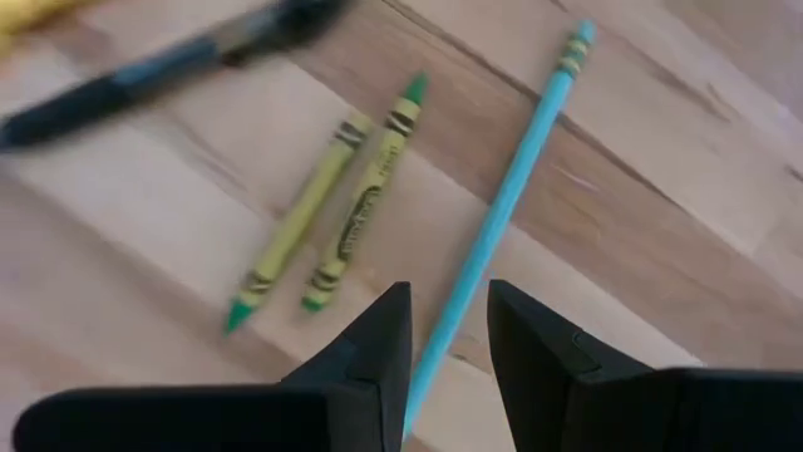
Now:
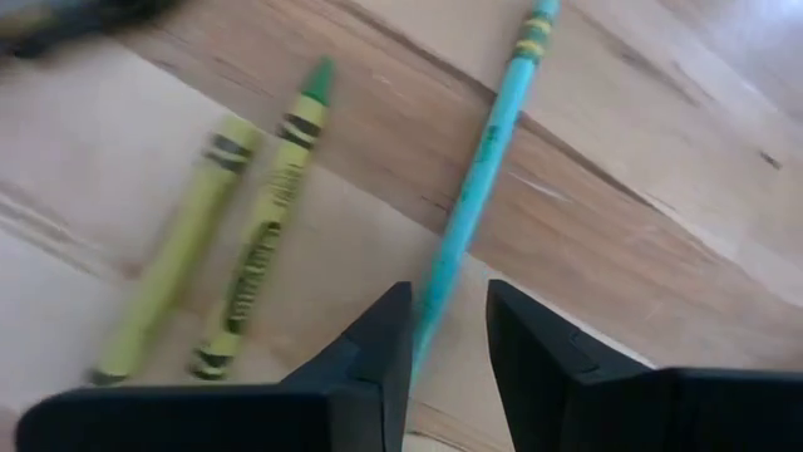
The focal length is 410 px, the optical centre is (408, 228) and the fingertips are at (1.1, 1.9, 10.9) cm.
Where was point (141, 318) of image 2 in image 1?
[282, 246]
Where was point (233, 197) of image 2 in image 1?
[351, 166]
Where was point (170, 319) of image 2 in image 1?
[300, 247]
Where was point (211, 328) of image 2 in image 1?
[328, 255]
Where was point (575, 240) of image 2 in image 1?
[606, 226]
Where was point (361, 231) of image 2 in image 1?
[435, 199]
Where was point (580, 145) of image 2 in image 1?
[614, 146]
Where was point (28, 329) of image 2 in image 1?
[211, 243]
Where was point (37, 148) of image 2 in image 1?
[230, 125]
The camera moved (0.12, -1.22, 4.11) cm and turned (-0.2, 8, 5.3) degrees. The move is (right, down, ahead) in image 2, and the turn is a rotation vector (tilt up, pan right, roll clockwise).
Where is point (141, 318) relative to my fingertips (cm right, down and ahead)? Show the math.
Match in image 1: (282, 246)
Lens distortion: small
With the camera's turn undone = (282, 246) rotated by (0.2, -8, -5.3) degrees = (219, 260)
Parallax in x = 219 - 141 = 78 px
Pixels from centre = 219 - 408 = -189 px
Depth = (focal length · move right - pixels from centre · move ahead) / parallax = (410 · 0.12 - (-189) · 4.11) / 78 = (49.2 - (-776.79)) / 78 = 825.99 / 78 = 10.6 cm
Right of the camera = (x - centre x) · depth / focal length = (141 - 408) · 10.6 / 410 = -6.9 cm
Down from the camera = (y - centre y) · depth / focal length = (318 - 228) · 10.6 / 410 = 2.3 cm
From the fingertips = (right, down, depth) - fingertips = (-6.9, 2.3, 10.6) - (1.1, 1.9, 10.9) = (-8.0, 0.4, -0.3) cm
Between the fingers? no
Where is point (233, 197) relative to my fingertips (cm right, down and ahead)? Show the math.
Match in image 1: (351, 166)
Lens distortion: small
With the camera's turn undone = (351, 166) rotated by (0.2, -8, -5.3) degrees = (285, 171)
Parallax in x = 285 - 233 = 52 px
Pixels from centre = 285 - 408 = -123 px
Depth = (focal length · move right - pixels from centre · move ahead) / parallax = (410 · 0.12 - (-123) · 4.11) / 52 = (49.2 - (-505.53)) / 52 = 554.73 / 52 = 10.7 cm
Right of the camera = (x - centre x) · depth / focal length = (233 - 408) · 10.7 / 410 = -4.6 cm
Down from the camera = (y - centre y) · depth / focal length = (197 - 228) · 10.7 / 410 = -0.8 cm
From the fingertips = (right, down, depth) - fingertips = (-4.6, -0.8, 10.7) - (1.1, 1.9, 10.9) = (-5.7, -2.7, -0.2) cm
Between the fingers? no
